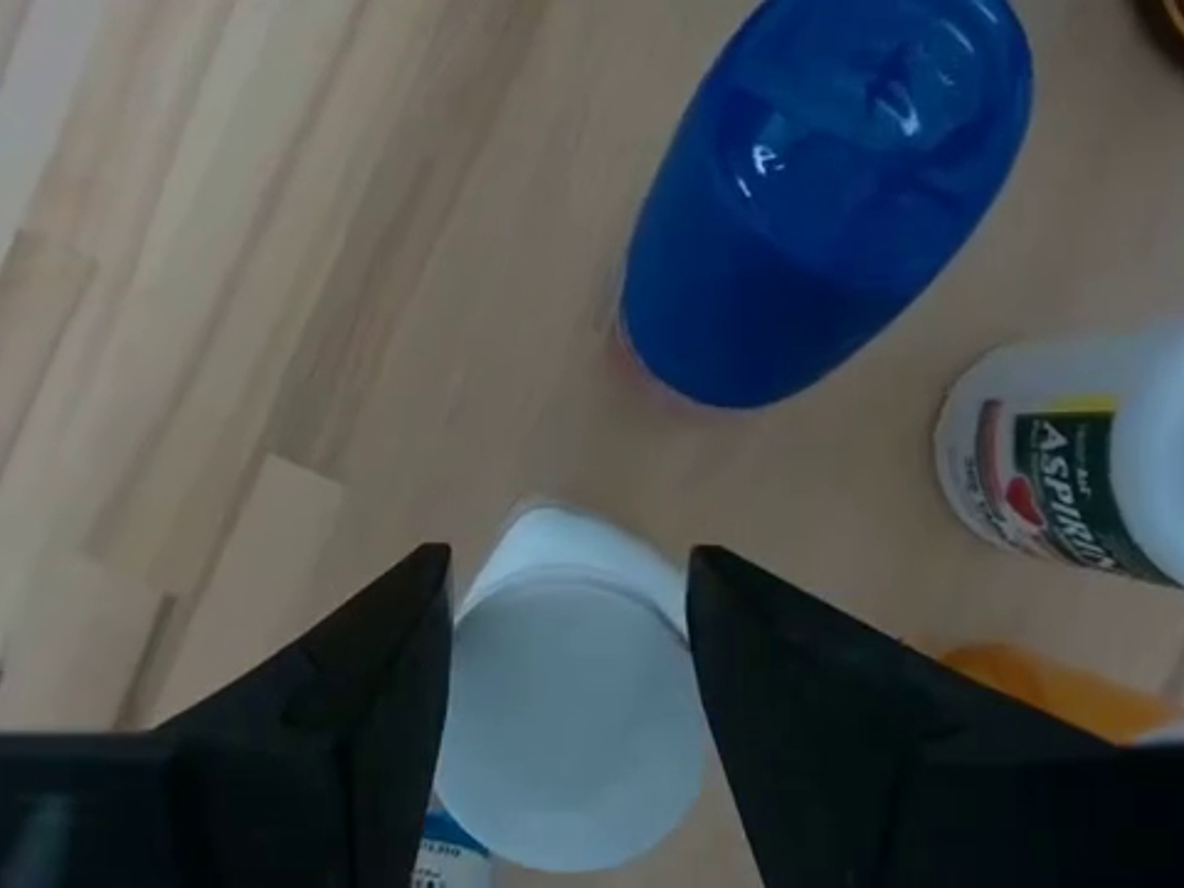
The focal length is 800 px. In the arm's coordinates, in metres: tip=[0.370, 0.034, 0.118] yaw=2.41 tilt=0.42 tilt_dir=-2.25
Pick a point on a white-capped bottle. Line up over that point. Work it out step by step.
White-capped bottle: at (566, 719)
Spot straight below the gripper: (582, 590)
Gap right in the picture ≈ -0.002 m
Gap up in the picture ≈ -0.017 m
Picture right, in the arm's axes = (cos(yaw), sin(yaw)) = (cos(2.41), sin(2.41)) = (-0.744, 0.668)
Picture up, in the arm's axes = (-sin(yaw), cos(yaw)) = (-0.668, -0.744)
Move = gap right * picture right + gap up * picture up = -0.002 * (-0.744, 0.668) + (-0.017) * (-0.668, -0.744) = (0.013, 0.011) m
New position = tip + move = (0.370, 0.034) + (0.013, 0.011) = (0.383, 0.045) m
Distance to move = sqrt(0.013^2 + 0.011^2) = 0.017 m
Lined up to begin with (within 0.02 m)? 0.017 < 0.02, so yes
